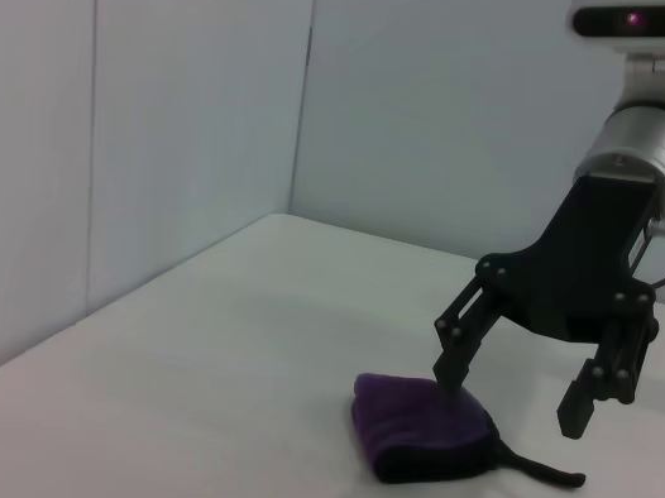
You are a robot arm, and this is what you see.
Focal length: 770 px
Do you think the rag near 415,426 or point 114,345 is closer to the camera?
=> the rag near 415,426
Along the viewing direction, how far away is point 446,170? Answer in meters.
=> roughly 0.901 m
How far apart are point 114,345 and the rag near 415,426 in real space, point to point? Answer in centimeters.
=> roughly 24.5 cm
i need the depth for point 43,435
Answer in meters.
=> roughly 0.484 m
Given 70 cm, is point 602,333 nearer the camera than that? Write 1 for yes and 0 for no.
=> 1
